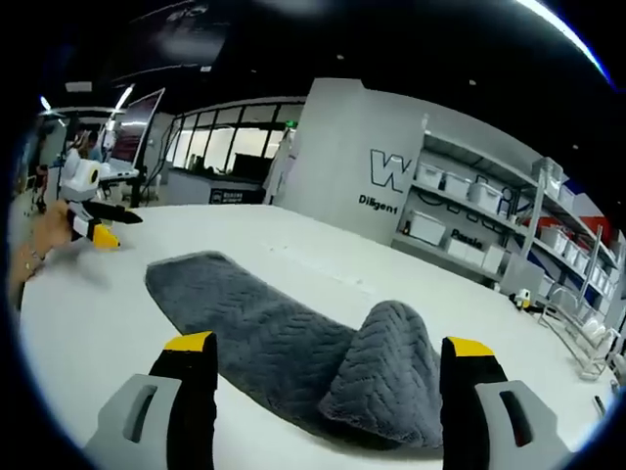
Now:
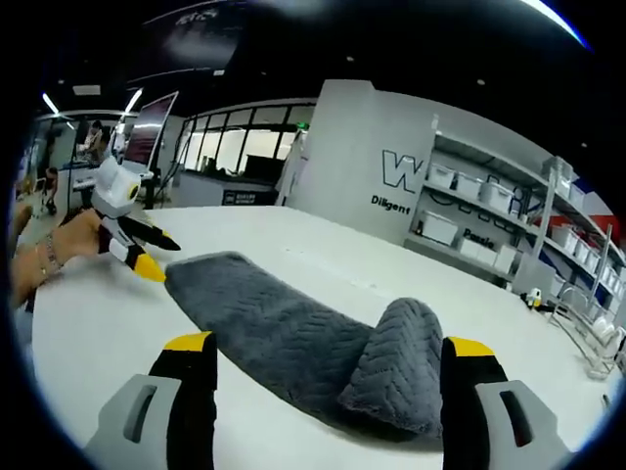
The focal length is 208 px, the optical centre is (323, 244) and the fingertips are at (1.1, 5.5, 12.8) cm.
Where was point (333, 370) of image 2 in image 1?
[314, 375]
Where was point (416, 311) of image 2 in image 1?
[401, 315]
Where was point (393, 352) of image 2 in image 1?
[376, 358]
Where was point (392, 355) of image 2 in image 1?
[374, 363]
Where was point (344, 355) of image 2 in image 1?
[326, 360]
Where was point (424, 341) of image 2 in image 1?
[410, 346]
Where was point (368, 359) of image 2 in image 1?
[349, 366]
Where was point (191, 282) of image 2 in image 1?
[171, 281]
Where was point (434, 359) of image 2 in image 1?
[420, 365]
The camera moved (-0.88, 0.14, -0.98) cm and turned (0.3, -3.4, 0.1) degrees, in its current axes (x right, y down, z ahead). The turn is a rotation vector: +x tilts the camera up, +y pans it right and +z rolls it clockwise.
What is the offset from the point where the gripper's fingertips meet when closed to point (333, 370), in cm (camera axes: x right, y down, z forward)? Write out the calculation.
Same point in image 1: (314, 375)
Lens distortion: too large to triangulate
Estimated depth ≈ 18.3 cm
Right of the camera ≈ 1.0 cm
Down from the camera ≈ 12.9 cm
From the fingertips = (right, down, depth) - fingertips = (1.0, 12.9, 18.3) - (1.1, 5.5, 12.8) = (-0.1, 7.4, 5.5) cm
Between the fingers? no
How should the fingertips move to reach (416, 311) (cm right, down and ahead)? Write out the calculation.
Same point in image 1: (401, 315)
Lens distortion: too large to triangulate
Estimated depth ≈ 22.6 cm
Right of the camera ≈ 11.3 cm
Down from the camera ≈ 8.3 cm
From the fingertips = (right, down, depth) - fingertips = (11.3, 8.3, 22.6) - (1.1, 5.5, 12.8) = (10.2, 2.8, 9.8) cm
Between the fingers? no
